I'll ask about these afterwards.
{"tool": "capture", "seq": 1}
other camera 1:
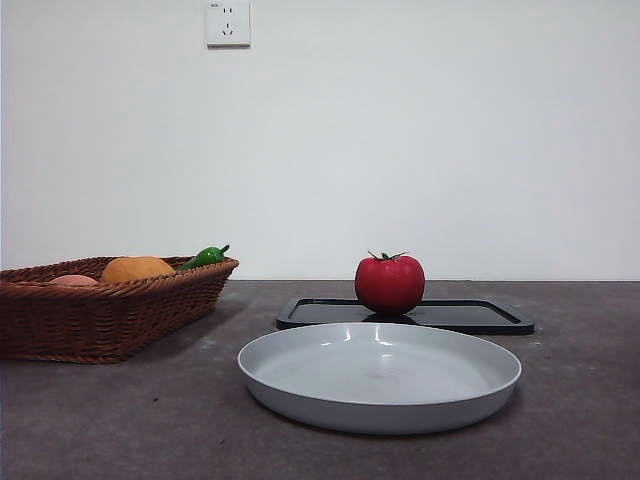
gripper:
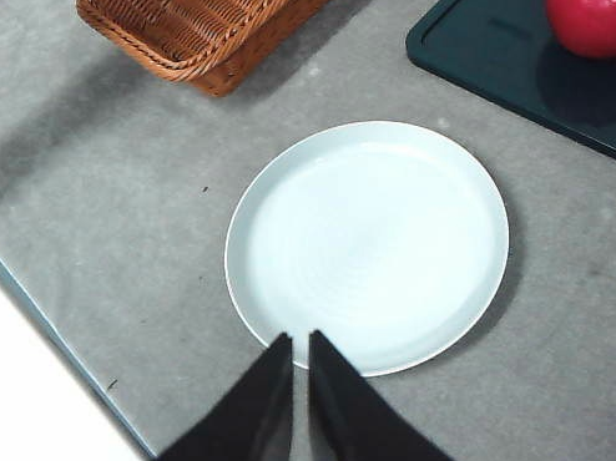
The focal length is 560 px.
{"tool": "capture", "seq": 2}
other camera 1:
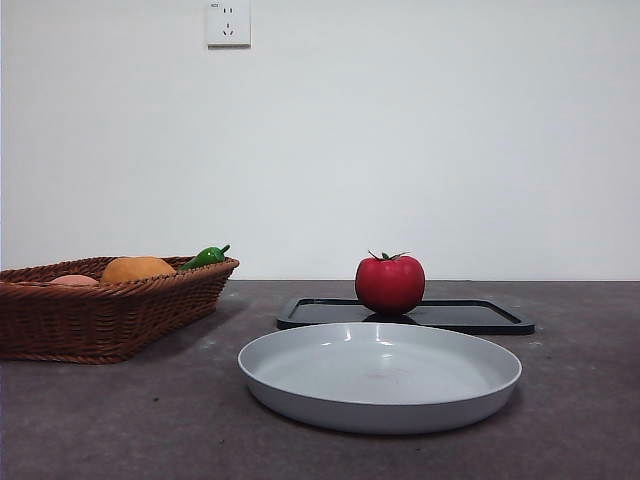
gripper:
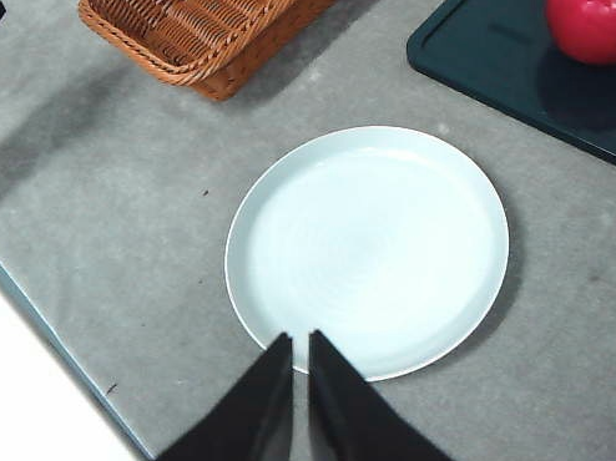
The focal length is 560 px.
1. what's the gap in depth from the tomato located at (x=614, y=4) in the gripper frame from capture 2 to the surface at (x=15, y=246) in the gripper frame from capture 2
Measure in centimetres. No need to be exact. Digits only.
12
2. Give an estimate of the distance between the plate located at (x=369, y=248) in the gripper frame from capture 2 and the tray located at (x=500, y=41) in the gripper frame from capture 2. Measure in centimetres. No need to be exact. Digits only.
20
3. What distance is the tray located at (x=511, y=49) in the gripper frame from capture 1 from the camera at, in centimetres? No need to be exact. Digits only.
42
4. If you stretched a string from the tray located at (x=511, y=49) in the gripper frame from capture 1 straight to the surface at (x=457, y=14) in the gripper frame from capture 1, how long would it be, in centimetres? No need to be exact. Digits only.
6
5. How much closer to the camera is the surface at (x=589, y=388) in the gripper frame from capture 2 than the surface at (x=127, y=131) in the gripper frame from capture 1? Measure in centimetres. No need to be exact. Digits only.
19
